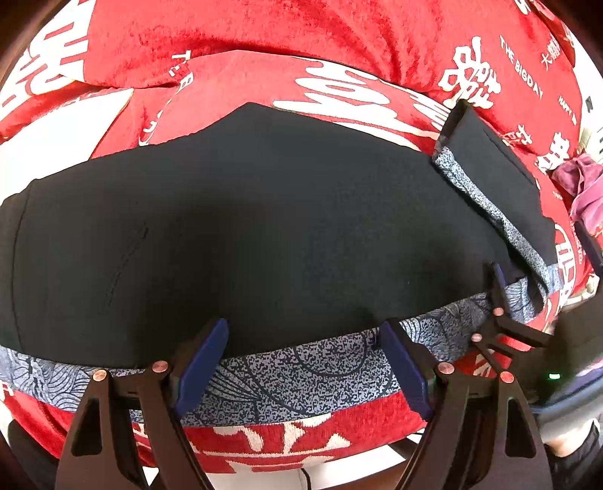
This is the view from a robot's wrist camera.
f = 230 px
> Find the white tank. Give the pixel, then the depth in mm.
The camera can't see the white tank from here.
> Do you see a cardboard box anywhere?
No
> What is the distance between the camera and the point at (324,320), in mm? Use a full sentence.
The range from the camera to the point at (324,320) is 120 millimeters.
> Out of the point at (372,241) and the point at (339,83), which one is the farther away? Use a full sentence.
Of the point at (372,241) and the point at (339,83), the one sitting further away is the point at (339,83).
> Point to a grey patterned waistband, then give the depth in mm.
(302,373), 106 millimeters
